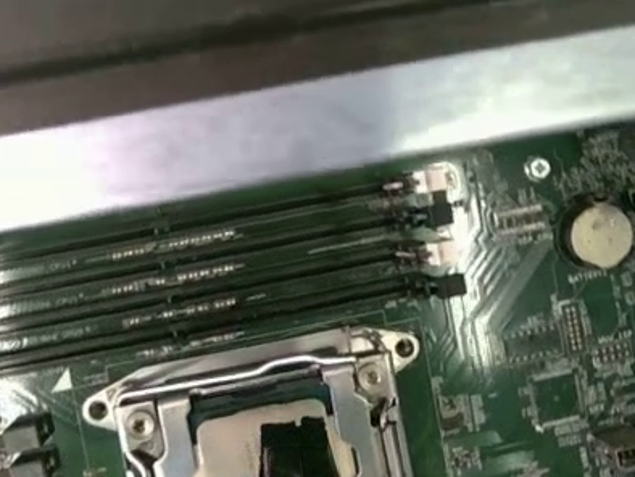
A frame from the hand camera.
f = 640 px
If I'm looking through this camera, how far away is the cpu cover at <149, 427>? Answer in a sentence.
The estimated depth of the cpu cover at <149, 427> from the camera is 18.5 centimeters.

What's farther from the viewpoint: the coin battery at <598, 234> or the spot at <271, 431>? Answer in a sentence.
Of the two, the coin battery at <598, 234> and the spot at <271, 431>, the farther is the coin battery at <598, 234>.

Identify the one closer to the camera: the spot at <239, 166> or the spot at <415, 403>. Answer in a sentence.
In this photo, of the spot at <239, 166> and the spot at <415, 403>, the one closer to the camera is the spot at <239, 166>.

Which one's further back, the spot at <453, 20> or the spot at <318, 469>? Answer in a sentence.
Of the spot at <453, 20> and the spot at <318, 469>, the one farther from the camera is the spot at <318, 469>.

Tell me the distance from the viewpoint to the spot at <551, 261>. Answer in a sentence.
Judging by eye, the spot at <551, 261> is 20.9 centimeters from the camera.

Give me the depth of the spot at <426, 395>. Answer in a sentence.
From where the picture was taken, the spot at <426, 395> is about 20.4 centimeters away.

